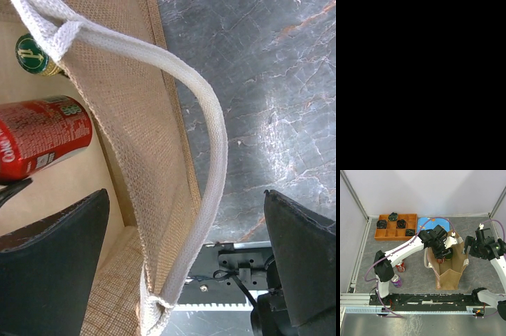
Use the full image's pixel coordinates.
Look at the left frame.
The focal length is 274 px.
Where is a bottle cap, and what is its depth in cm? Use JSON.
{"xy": [32, 55], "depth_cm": 17.5}
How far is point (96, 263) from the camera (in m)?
0.13
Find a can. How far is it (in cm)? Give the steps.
Position in the image: (35, 140)
Opposite edges: (21, 101), (31, 175)
Apparent size = sqrt((31 - 21)**2 + (175 - 101)**2) = 75 px
True size ~ 6.4 cm
Distance = focal length * true size / apparent size = 274 * 6.4 / 75 = 23.4 cm
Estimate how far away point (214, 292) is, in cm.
44.0
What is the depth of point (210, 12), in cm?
31.6
